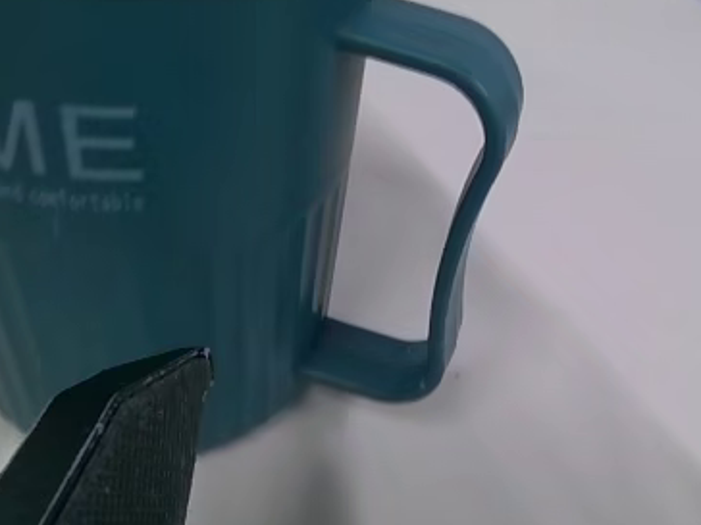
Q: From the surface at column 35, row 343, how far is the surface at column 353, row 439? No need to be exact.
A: 0.06 meters
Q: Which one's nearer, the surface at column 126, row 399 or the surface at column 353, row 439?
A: It looks like the surface at column 126, row 399 is nearer.
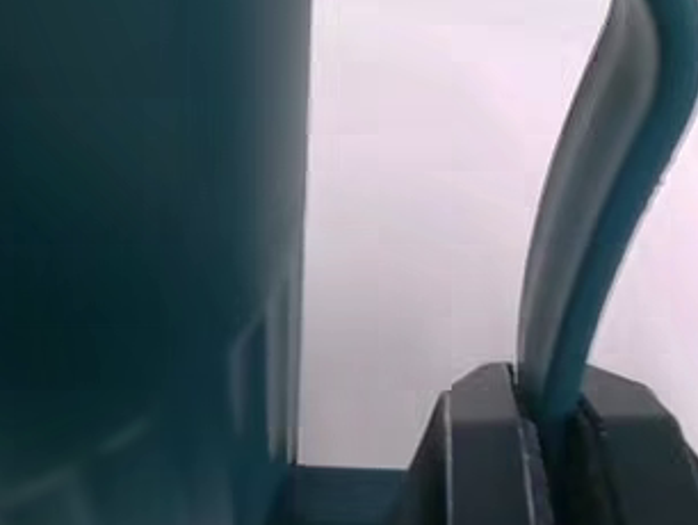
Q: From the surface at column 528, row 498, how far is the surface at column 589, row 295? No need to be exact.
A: 0.02 meters
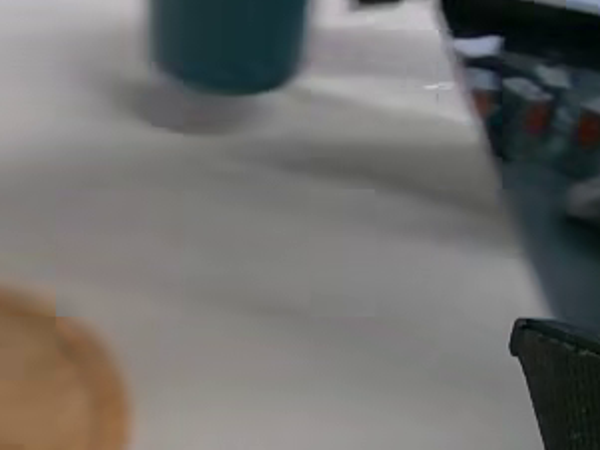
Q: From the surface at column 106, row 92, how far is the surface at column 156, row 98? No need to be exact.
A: 0.03 meters
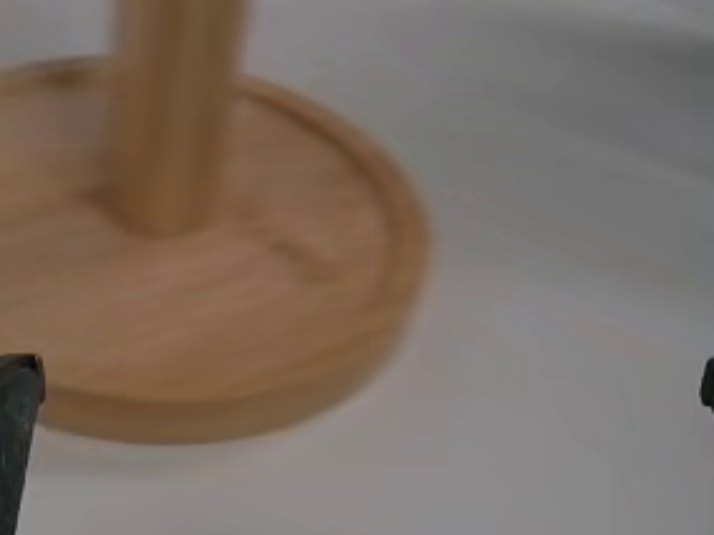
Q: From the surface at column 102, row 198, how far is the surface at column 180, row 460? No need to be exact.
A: 0.07 meters
